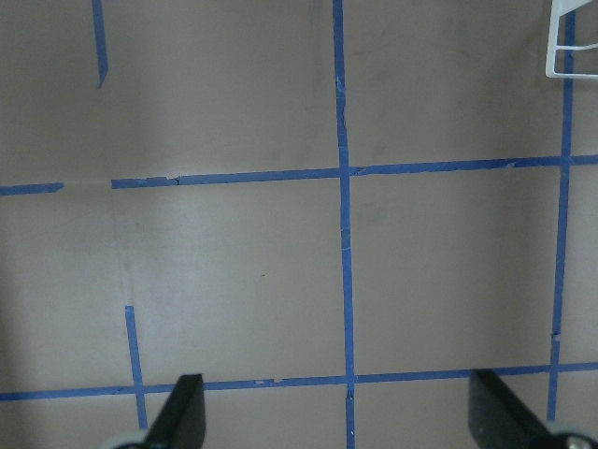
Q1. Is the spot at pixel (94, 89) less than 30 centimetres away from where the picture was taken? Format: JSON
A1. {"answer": false}

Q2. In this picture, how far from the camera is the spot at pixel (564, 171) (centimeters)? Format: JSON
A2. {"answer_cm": 46.9}

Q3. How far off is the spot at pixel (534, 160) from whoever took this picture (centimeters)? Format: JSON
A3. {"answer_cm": 46.7}

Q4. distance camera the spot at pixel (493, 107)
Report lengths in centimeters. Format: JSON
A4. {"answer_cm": 45.8}

